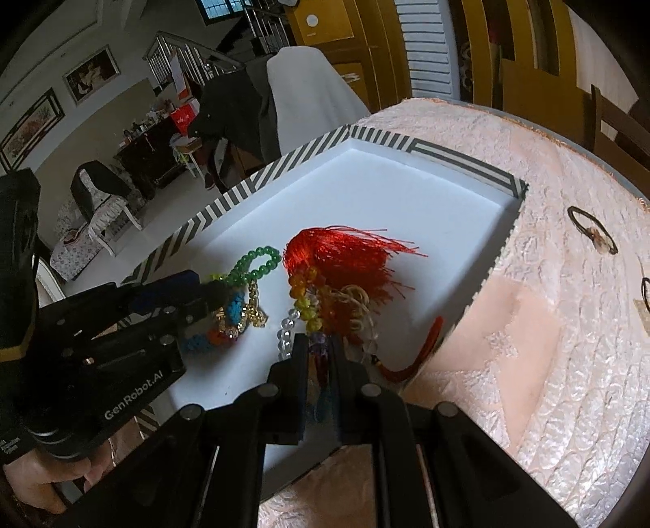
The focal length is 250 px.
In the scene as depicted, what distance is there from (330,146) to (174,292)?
0.793ft

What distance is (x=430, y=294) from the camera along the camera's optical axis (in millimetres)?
150

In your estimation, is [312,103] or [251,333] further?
[312,103]

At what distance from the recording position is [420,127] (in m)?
0.305

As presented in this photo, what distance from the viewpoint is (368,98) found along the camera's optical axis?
848 millimetres

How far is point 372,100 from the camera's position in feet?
2.768

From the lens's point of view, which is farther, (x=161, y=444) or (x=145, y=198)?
(x=145, y=198)

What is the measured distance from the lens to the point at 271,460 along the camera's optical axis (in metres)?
0.111

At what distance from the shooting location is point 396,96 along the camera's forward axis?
0.809 metres

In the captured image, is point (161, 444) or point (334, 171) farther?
point (334, 171)

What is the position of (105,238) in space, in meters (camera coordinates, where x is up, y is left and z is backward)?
(0.456, 2.387, -2.089)

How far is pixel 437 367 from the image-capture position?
0.401ft

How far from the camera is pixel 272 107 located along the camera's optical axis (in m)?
0.659

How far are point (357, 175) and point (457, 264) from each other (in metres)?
0.147

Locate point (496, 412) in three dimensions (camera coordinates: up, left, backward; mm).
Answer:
(-74, -101, -95)

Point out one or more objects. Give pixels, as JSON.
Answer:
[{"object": "pale pink textured cloth", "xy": [548, 325]}]

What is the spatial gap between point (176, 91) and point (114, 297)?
3321 mm

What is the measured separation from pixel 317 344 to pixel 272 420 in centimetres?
5.2
